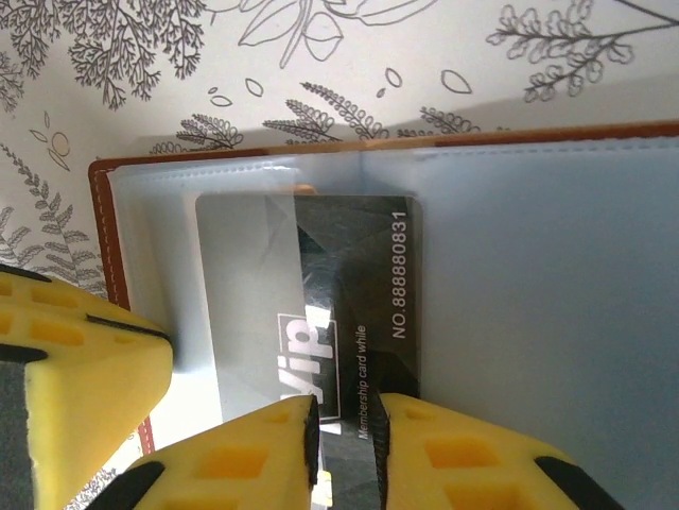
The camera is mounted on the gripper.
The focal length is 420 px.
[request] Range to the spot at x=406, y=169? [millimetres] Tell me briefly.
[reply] The distance between the lens and the spot at x=406, y=169 is 81 millimetres.
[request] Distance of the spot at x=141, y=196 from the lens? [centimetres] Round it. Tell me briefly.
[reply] From the lens, the spot at x=141, y=196 is about 11 centimetres away.
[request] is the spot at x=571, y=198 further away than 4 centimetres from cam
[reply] yes
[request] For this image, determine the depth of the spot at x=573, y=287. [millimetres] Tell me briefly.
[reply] The spot at x=573, y=287 has a depth from the camera of 74 millimetres.
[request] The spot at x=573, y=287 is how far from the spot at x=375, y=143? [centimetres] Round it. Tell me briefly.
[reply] Between the spot at x=375, y=143 and the spot at x=573, y=287, the distance is 5 centimetres.
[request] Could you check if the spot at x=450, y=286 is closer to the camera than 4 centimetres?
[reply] no
